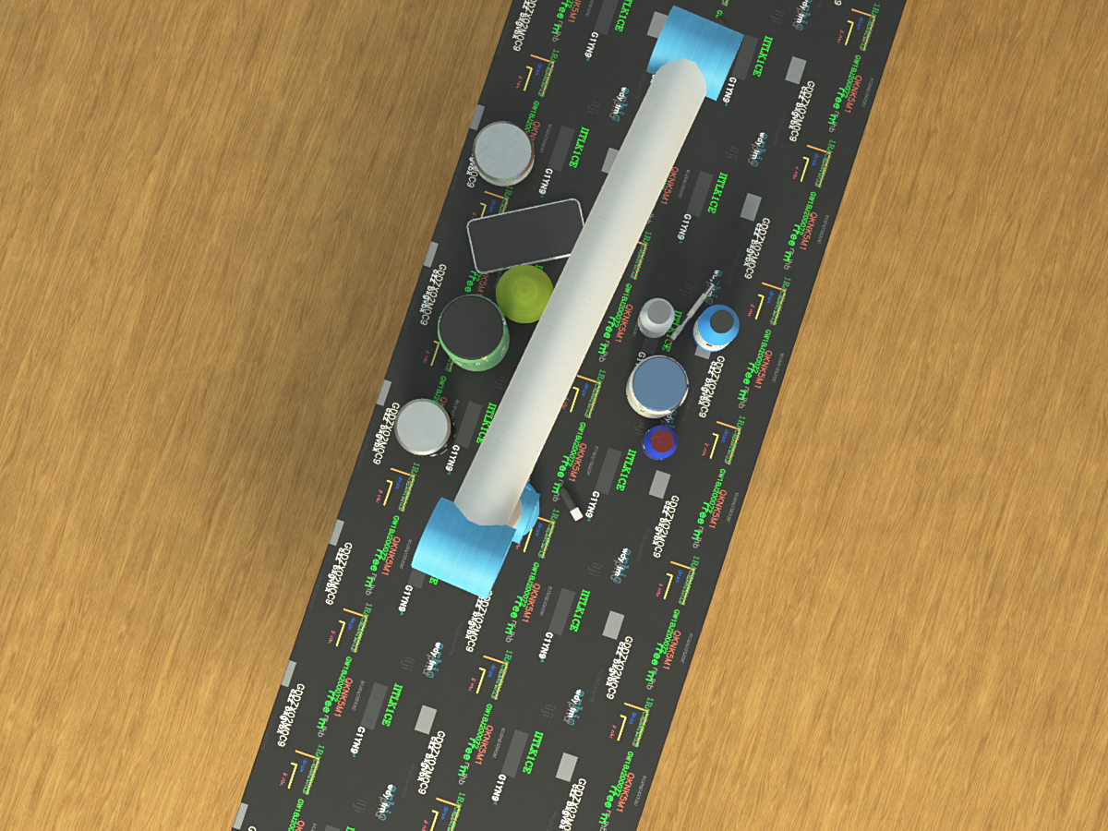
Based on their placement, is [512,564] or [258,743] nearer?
[512,564]

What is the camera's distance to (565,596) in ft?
6.986

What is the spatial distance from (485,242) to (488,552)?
859 millimetres

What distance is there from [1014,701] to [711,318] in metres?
1.432

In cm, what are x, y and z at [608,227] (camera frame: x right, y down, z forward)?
(5.1, -17.5, 144.6)

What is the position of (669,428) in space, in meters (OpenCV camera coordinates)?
(0.154, 0.018, 2.071)

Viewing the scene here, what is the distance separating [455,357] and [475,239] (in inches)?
8.50

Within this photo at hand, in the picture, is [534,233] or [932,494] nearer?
[534,233]

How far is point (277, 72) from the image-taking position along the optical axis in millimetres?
3130

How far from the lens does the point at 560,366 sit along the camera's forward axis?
4.652 feet

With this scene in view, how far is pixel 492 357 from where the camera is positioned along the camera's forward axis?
2.031 meters

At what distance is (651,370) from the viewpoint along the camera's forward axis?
202.3 centimetres

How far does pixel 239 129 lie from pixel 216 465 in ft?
2.220

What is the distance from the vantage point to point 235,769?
10.022 feet

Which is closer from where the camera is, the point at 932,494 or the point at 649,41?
the point at 649,41

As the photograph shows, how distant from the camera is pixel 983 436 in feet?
10.124

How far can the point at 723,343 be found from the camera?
2053mm
